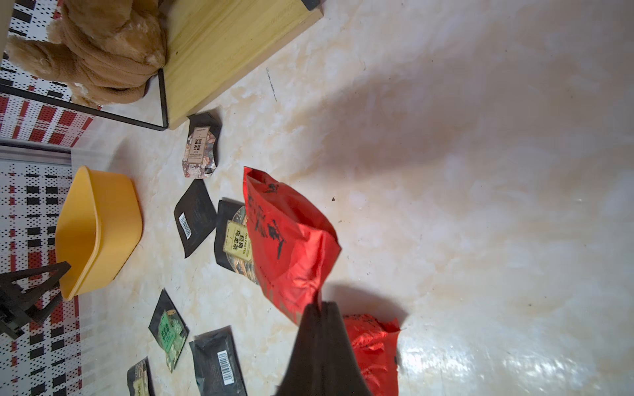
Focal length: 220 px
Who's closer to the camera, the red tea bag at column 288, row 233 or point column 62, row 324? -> The red tea bag at column 288, row 233.
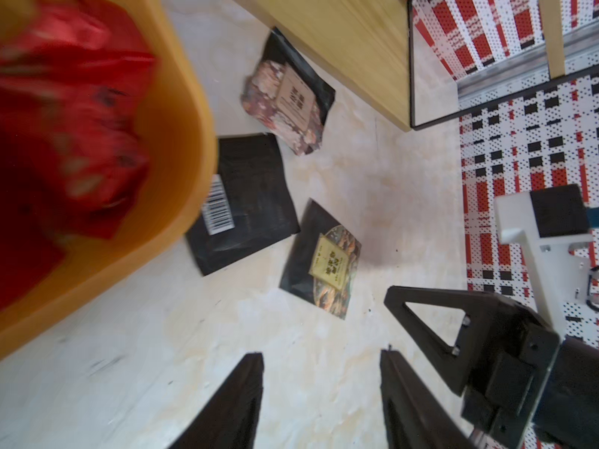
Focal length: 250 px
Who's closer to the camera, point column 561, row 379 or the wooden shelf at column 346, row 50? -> Point column 561, row 379.
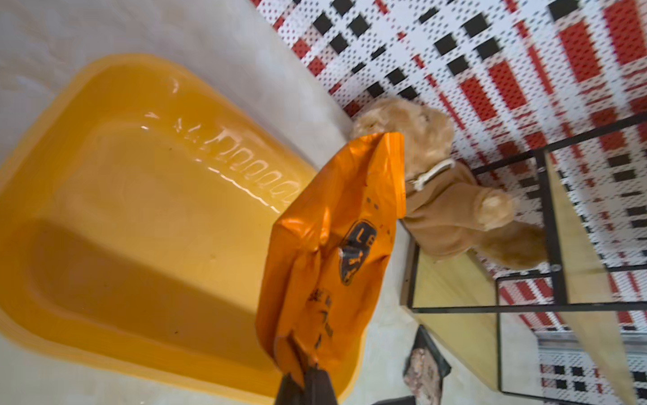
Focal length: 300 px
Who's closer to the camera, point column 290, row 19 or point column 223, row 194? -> Point column 223, row 194.
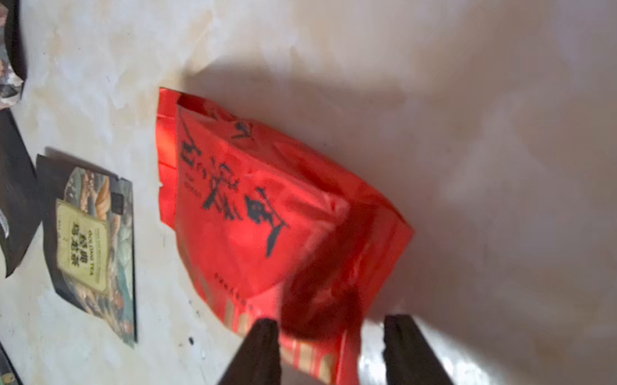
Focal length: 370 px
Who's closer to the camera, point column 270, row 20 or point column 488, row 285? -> Point column 488, row 285.
